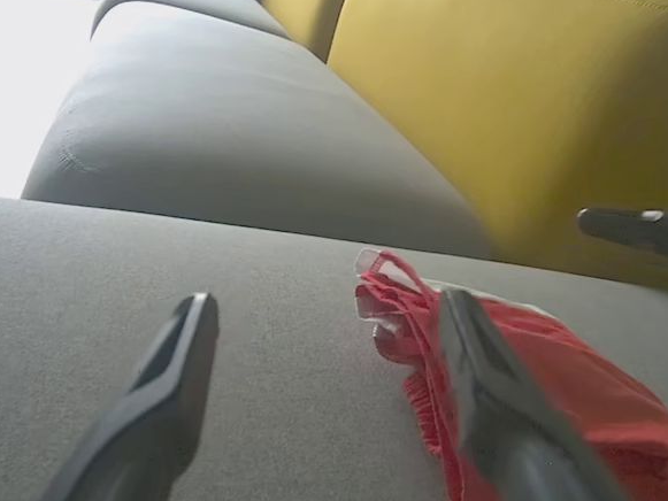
<question>distance from camera to the spot at pixel (413, 451), in meters? Return JSON.</question>
<answer>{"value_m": 0.282}</answer>
<question>Which is the more distant of the spot at pixel (505, 108) and the spot at pixel (346, 268)? Return JSON.</question>
<answer>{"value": "spot at pixel (505, 108)"}</answer>
<question>closest to cam between the spot at pixel (200, 203) and the spot at pixel (298, 256)? Return JSON.</question>
<answer>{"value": "spot at pixel (298, 256)"}</answer>
<question>What's the camera depth reading for the spot at pixel (168, 31), in meters? Return JSON.</question>
<answer>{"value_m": 1.076}</answer>
